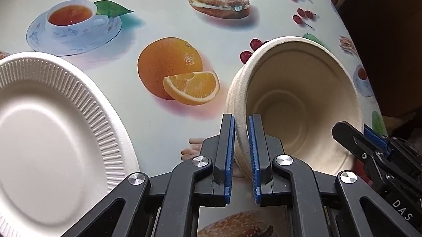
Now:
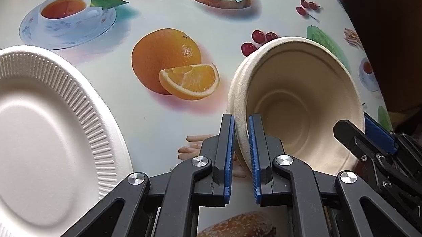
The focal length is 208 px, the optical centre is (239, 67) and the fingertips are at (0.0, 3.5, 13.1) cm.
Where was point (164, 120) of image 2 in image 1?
[168, 124]
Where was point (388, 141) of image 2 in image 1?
[382, 145]
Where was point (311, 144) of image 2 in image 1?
[309, 145]
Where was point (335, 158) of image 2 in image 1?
[333, 159]
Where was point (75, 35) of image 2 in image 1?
[82, 42]
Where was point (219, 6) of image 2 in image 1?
[219, 16]
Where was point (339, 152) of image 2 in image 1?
[337, 153]
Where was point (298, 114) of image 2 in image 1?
[296, 115]
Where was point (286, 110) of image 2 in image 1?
[284, 112]
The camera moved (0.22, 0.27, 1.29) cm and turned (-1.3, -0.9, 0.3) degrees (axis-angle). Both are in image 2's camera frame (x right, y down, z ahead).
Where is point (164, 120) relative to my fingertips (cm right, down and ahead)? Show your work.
In image 1: (168, 124)
Lens distortion: small
Corrected for the turn = (168, 124) rotated by (1.3, 0.9, -0.3) degrees = (172, 119)
Shift in x = 172 - 164 = 8 px, too small to triangulate
Depth ≈ 15.6 cm
Right of the camera ≈ -6.0 cm
Down from the camera ≈ 4.2 cm
Offset = (right, down, depth) - fingertips = (-6.0, 4.2, 15.6) - (0.0, 3.5, 13.1) = (-6.0, 0.7, 2.5) cm
Is that point where the fingertips would close? no
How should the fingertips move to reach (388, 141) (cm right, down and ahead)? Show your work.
In image 1: (382, 145)
Lens distortion: too large to triangulate
Depth ≈ 14.9 cm
Right of the camera ≈ 14.1 cm
Down from the camera ≈ 7.0 cm
Offset = (right, down, depth) - fingertips = (14.1, 7.0, 14.9) - (0.0, 3.5, 13.1) = (14.1, 3.5, 1.8) cm
Is that point where the fingertips would close? no
